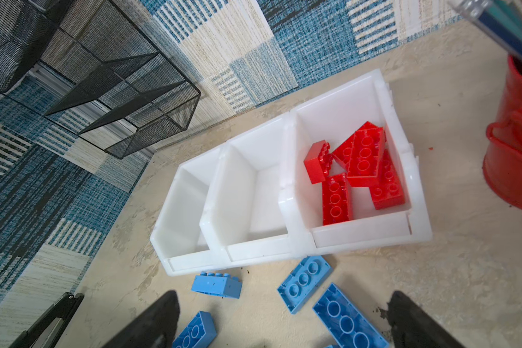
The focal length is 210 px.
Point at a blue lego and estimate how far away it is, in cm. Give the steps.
Pixel: (360, 340)
Edges: (336, 341), (364, 316)
Size in pixels = sqrt((364 - 336)**2 + (341 - 316)**2) = 38 px
Actual size ~ 3.2 cm
Depth = focal length * actual size / size in pixels = 210 * 3.2 / 38 = 17.7 cm
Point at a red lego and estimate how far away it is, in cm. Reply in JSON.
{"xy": [335, 186], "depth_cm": 26.7}
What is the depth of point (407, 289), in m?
0.198
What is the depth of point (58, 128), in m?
0.622
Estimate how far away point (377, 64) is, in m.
0.379
